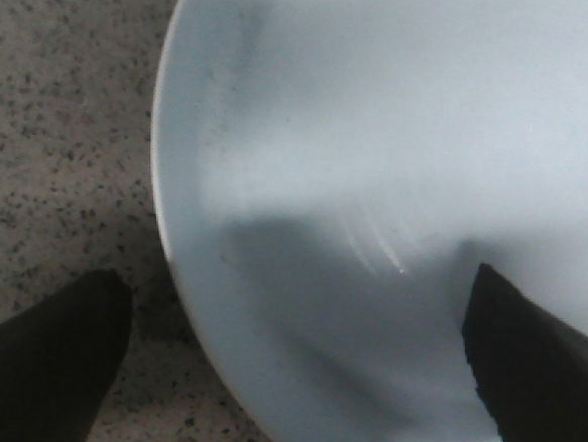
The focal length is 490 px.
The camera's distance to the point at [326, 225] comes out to 13 centimeters.
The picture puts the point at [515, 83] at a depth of 13 centimeters.
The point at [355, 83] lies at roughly 13 centimeters from the camera.
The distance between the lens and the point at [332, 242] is 13 centimeters.
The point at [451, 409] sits 13 centimeters from the camera.
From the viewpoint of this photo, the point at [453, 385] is 13 centimeters away.
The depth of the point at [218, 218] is 12 centimeters.
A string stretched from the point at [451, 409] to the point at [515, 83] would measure 9 centimeters.
